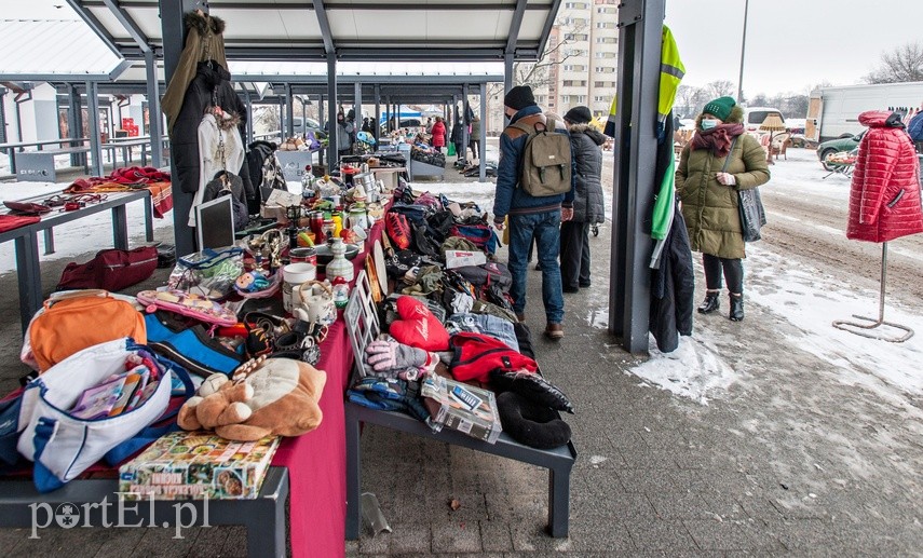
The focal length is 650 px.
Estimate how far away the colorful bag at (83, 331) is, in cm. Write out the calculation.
Endpoints: (22, 347), (143, 314)
Actual size ~ 40.4 cm
Size in the image = sqrt((143 - 22)**2 + (347 - 314)**2) = 125 px
Distance = focal length * actual size / size in the image = 650 * 40.4 / 125 = 210.1 cm
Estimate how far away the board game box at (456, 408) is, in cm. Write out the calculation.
Endpoints: (420, 393), (500, 422)
Actual size ~ 35.8 cm
Size in the image = sqrt((500 - 420)**2 + (422 - 393)**2) = 85 px
Distance = focal length * actual size / size in the image = 650 * 35.8 / 85 = 273.8 cm
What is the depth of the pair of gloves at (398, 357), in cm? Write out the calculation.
Endpoints: (366, 347), (434, 371)
Actual size ~ 33.2 cm
Size in the image = sqrt((434 - 366)**2 + (371 - 347)**2) = 72 px
Distance = focal length * actual size / size in the image = 650 * 33.2 / 72 = 299.7 cm
